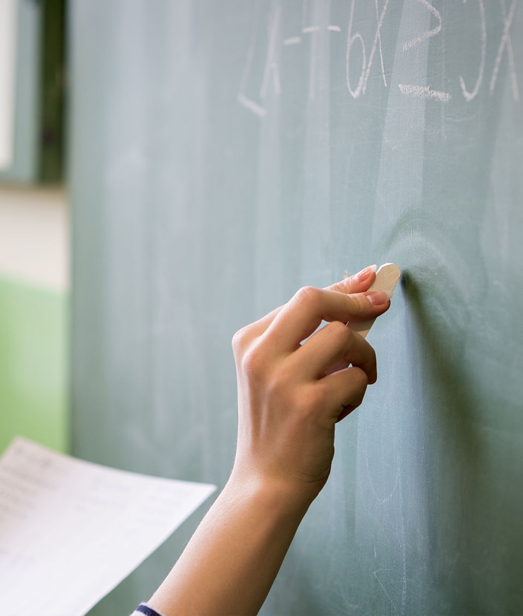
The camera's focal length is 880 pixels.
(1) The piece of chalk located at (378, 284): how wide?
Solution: Roughly 1.6 cm
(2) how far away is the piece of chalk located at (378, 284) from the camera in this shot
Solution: Roughly 59.1 cm
